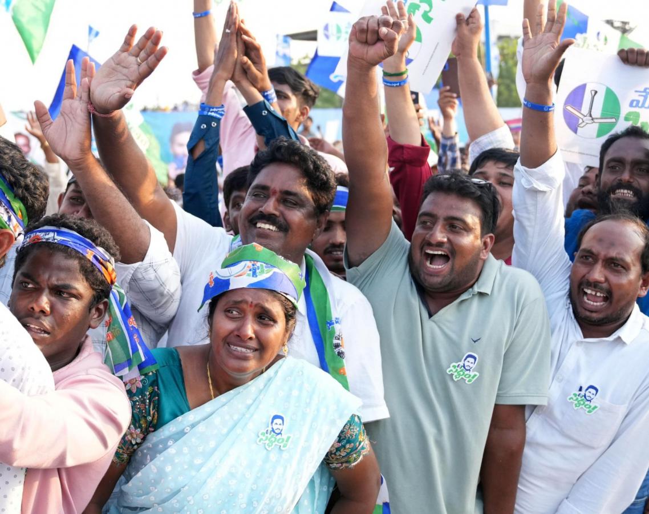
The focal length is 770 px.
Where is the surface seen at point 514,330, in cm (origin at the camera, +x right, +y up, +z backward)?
(73, -28, -295)

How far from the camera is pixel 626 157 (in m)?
3.94

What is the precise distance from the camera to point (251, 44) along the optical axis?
3688mm

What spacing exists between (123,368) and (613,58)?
10.8 ft

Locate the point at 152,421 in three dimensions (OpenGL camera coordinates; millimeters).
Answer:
(-541, -516, -2424)

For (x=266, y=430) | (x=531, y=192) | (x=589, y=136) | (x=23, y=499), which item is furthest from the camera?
(x=589, y=136)

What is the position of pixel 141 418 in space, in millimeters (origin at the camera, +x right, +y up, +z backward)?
(-572, -504, -2404)

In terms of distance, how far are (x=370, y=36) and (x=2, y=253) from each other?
5.06 feet

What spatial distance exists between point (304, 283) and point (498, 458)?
101 centimetres

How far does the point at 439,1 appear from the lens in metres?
4.24

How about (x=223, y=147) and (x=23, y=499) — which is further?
(x=223, y=147)

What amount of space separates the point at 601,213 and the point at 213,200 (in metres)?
1.88

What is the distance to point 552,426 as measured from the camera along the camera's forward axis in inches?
117

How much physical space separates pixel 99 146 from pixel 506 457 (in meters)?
1.92

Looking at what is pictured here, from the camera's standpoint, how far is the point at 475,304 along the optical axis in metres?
3.03

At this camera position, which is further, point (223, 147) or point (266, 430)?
point (223, 147)

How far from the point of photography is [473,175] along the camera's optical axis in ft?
12.7

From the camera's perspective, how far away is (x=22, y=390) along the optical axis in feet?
6.23

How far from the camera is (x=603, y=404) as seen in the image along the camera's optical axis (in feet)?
9.63

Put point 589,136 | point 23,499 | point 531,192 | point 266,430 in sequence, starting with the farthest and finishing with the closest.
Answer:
point 589,136 > point 531,192 > point 266,430 > point 23,499

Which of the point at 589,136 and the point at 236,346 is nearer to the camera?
the point at 236,346

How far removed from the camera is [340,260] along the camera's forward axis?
3.76 metres

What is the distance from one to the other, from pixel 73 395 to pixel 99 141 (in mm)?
1133
